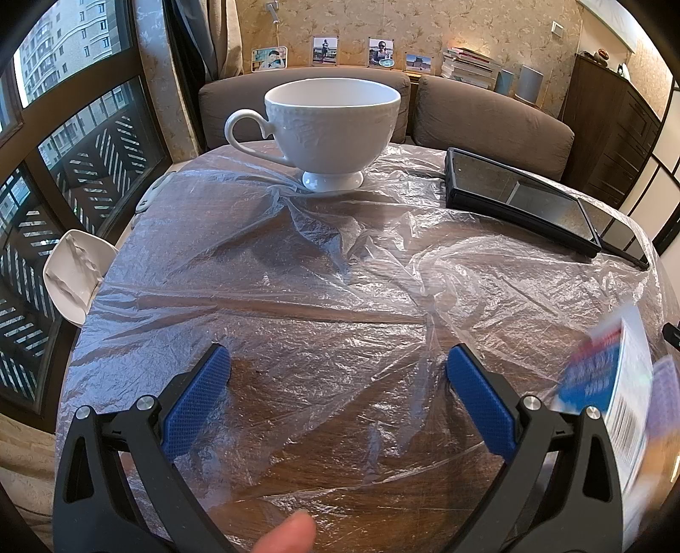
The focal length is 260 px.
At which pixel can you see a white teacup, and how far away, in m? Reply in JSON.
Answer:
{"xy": [332, 123], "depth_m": 0.116}

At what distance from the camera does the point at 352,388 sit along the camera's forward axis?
102 mm

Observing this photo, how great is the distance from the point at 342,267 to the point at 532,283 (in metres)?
0.121

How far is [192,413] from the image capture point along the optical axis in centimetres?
6.9

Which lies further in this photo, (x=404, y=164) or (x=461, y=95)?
(x=461, y=95)

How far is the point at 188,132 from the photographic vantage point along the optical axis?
0.937 m

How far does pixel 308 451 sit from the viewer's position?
8.7 centimetres

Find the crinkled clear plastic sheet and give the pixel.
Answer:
(340, 272)

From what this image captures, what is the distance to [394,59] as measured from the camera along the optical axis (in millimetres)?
888

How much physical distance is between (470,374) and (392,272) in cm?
6.7

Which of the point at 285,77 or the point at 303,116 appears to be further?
the point at 285,77

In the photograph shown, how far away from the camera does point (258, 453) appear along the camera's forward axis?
85 millimetres

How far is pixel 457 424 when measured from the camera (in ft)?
0.298

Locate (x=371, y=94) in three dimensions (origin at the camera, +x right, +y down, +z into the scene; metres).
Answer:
(0.023, -0.127, 0.148)

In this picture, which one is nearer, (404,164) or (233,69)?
(404,164)

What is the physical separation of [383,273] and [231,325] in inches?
3.20

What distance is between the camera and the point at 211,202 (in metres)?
0.173

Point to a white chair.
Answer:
[72, 272]

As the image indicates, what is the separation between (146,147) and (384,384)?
141.6cm

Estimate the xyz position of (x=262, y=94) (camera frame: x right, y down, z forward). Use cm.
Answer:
(-30.7, -75.3, 84.9)
